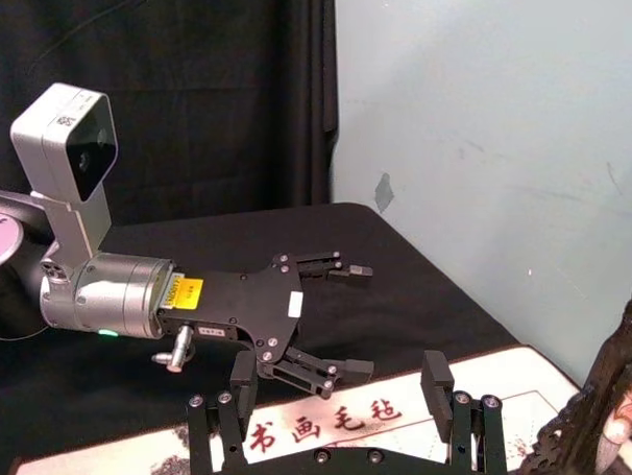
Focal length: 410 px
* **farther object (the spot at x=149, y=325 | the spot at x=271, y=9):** the spot at x=271, y=9
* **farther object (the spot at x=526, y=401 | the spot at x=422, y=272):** the spot at x=422, y=272
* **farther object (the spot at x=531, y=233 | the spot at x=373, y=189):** the spot at x=373, y=189
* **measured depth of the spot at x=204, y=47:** 75 cm
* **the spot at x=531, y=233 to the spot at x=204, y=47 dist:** 64 cm
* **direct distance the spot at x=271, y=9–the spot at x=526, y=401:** 77 cm
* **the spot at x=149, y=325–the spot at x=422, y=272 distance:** 39 cm
